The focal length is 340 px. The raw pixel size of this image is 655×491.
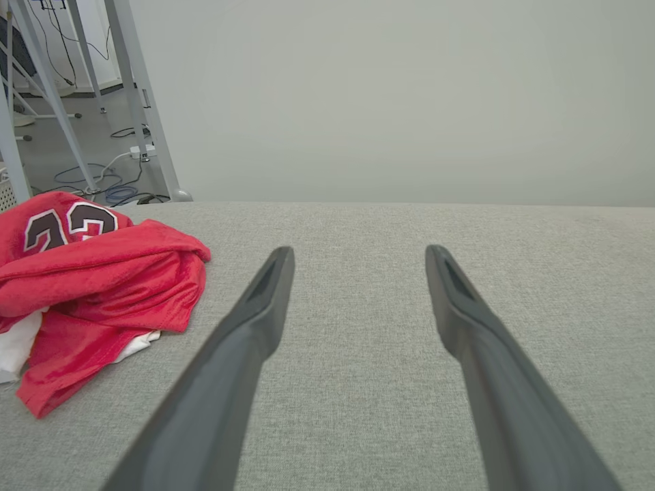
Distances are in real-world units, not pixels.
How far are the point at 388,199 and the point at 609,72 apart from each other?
43.7 centimetres

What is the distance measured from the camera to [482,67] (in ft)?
1.736

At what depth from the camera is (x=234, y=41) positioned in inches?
21.86

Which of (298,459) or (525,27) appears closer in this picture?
(298,459)

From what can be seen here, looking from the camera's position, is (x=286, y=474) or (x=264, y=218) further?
(x=264, y=218)

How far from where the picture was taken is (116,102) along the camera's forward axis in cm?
239.8

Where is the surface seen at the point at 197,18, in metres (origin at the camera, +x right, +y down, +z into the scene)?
(-0.215, -0.376, 0.541)

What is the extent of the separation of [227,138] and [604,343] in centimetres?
65.7

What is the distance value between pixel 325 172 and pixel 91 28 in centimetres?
255.4

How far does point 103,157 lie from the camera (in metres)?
1.605

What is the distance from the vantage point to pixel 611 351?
0.800 feet

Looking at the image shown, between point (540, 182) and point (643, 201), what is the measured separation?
227 mm

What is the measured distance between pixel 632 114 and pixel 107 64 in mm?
3123

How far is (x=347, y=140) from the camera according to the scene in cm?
63.4

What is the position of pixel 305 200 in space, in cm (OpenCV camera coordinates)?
(-4.8, -9.9, 72.3)

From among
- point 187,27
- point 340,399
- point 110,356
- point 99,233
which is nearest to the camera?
point 340,399

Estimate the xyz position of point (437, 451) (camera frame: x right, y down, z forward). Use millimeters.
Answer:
(66, 125, 199)

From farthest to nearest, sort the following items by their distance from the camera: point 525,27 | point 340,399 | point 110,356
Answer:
point 525,27, point 110,356, point 340,399

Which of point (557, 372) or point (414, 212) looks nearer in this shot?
point (557, 372)

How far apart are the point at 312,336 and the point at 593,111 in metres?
0.636

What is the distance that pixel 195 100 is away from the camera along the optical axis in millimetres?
626

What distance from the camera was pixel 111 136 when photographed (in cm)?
184.2

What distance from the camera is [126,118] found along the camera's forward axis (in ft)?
6.891
